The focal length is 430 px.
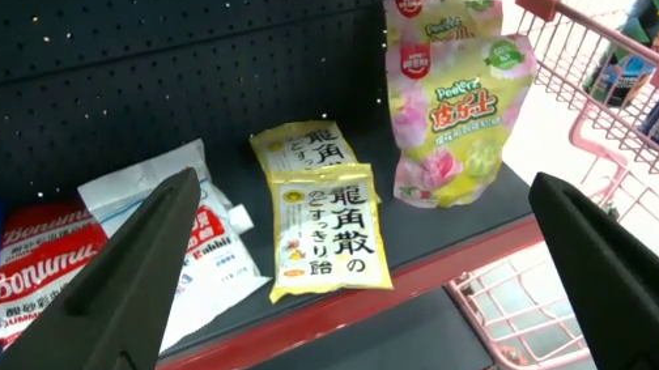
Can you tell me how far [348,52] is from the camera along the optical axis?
2.037 ft

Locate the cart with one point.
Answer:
(598, 43)

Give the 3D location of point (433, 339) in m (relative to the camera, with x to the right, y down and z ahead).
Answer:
(0.206, 0.307, 0.829)

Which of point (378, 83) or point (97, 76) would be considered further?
point (378, 83)

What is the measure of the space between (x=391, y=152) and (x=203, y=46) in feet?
0.949

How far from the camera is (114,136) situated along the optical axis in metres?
0.560

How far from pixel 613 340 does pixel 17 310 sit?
0.492 meters

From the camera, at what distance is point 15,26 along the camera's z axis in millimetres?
448

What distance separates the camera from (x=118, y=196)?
0.492m

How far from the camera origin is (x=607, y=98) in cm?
54.2

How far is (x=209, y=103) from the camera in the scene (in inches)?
23.07

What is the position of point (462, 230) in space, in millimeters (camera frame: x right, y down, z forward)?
(166, 58, 529)

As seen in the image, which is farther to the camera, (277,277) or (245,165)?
(245,165)

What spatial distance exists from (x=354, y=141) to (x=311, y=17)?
0.180 meters

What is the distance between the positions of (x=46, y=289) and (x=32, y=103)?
21.9cm

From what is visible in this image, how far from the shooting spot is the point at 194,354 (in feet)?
1.382

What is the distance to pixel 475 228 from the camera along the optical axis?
531 mm

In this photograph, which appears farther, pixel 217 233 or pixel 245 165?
pixel 245 165
